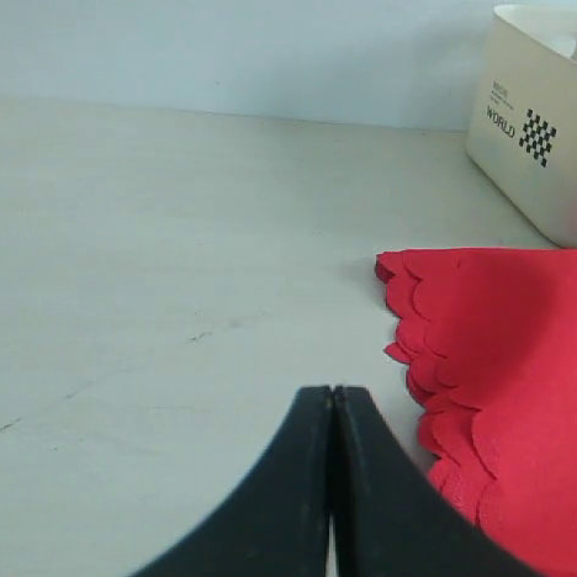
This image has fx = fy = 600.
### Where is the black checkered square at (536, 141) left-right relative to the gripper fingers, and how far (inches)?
right by 6.7 in

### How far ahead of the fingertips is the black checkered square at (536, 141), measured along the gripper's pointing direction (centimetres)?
about 41.5 cm

